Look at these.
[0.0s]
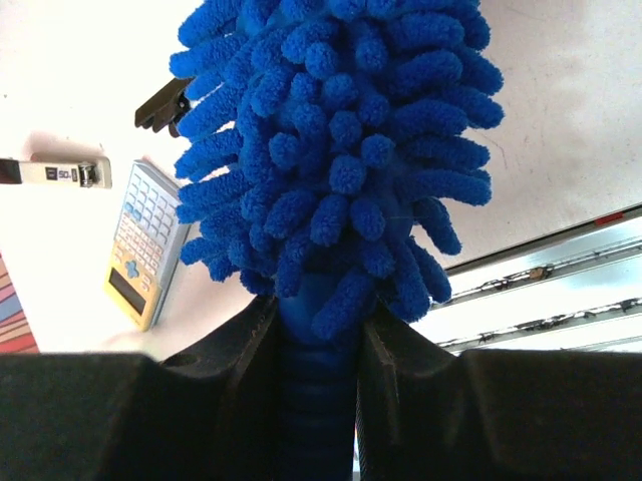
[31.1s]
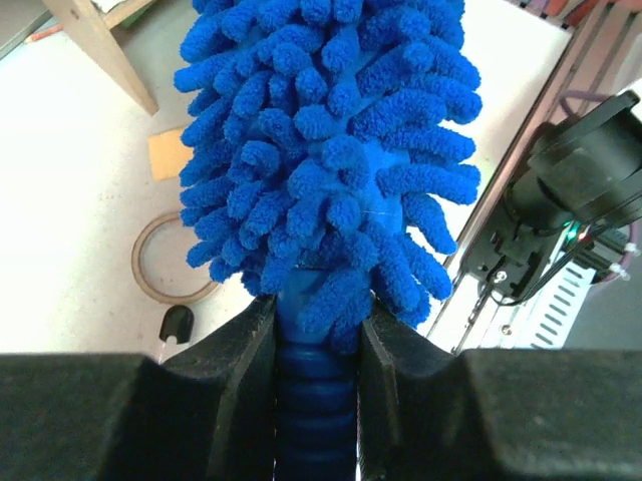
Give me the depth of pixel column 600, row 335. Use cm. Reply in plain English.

Pixel column 600, row 335 lies at roughly 37.9 cm from the camera.

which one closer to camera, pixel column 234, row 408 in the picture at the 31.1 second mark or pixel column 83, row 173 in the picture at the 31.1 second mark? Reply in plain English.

Measured from the camera, the closer of pixel column 234, row 408 in the picture at the 31.1 second mark and pixel column 83, row 173 in the picture at the 31.1 second mark is pixel column 234, row 408 in the picture at the 31.1 second mark.

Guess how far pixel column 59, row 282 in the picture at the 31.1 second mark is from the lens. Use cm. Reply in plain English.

Relative to the camera, pixel column 59, row 282 in the picture at the 31.1 second mark sits at a depth of 37.4 cm.

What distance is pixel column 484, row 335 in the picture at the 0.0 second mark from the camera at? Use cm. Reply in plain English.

In camera coordinates, pixel column 484, row 335 in the picture at the 0.0 second mark has a depth of 25.0 cm.

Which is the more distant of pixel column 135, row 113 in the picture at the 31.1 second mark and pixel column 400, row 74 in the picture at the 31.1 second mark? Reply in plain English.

Ranking pixel column 135, row 113 in the picture at the 31.1 second mark and pixel column 400, row 74 in the picture at the 31.1 second mark by depth, the farther comes out as pixel column 135, row 113 in the picture at the 31.1 second mark.

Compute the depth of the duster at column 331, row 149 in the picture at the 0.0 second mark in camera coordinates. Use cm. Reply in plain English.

The z-distance from the camera to the duster at column 331, row 149 in the picture at the 0.0 second mark is 9.8 cm.

